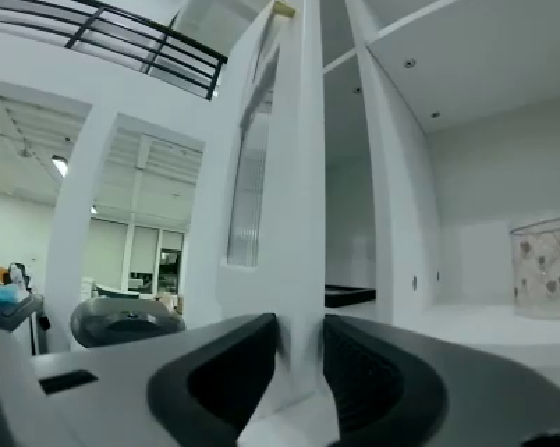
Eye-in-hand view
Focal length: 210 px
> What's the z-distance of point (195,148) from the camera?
approximately 191 centimetres
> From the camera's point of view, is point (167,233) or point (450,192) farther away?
point (167,233)
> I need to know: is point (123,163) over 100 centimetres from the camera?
yes
